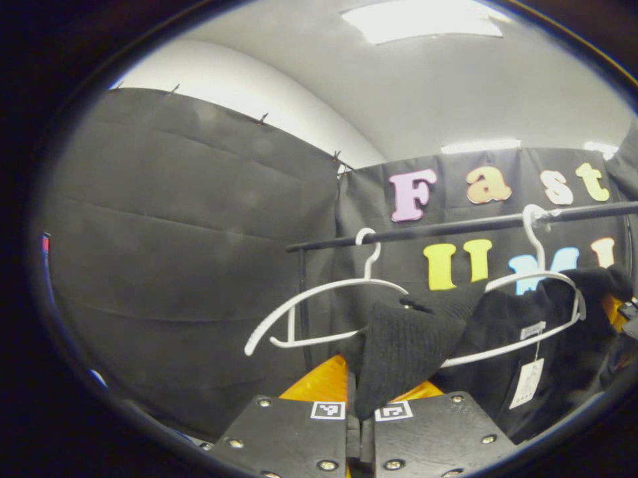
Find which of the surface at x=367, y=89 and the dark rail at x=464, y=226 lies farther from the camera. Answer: the surface at x=367, y=89
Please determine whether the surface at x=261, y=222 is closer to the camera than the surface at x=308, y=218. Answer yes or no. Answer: yes
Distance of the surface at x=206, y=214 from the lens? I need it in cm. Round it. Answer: 80cm
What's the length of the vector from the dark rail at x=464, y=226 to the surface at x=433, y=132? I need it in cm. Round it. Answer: 301cm
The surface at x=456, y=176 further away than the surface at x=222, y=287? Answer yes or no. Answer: yes
